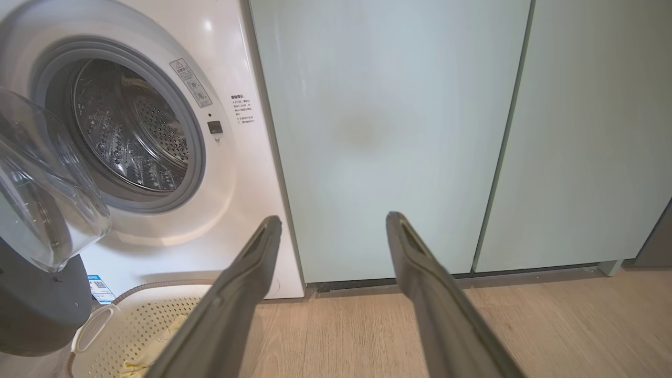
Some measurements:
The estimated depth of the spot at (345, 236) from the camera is 23 in.
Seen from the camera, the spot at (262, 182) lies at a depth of 20 in.
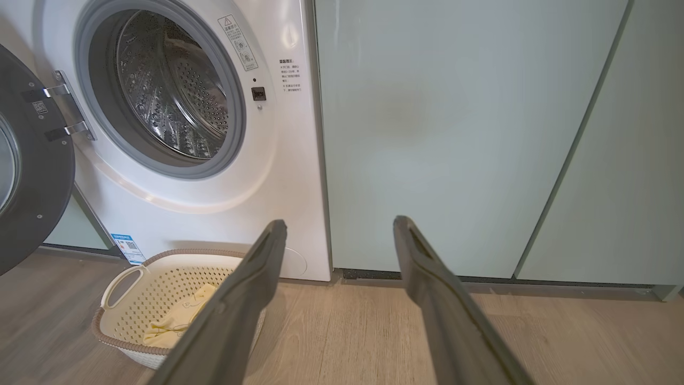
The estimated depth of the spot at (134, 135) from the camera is 22 in.
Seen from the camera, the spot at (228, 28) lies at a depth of 16 in.
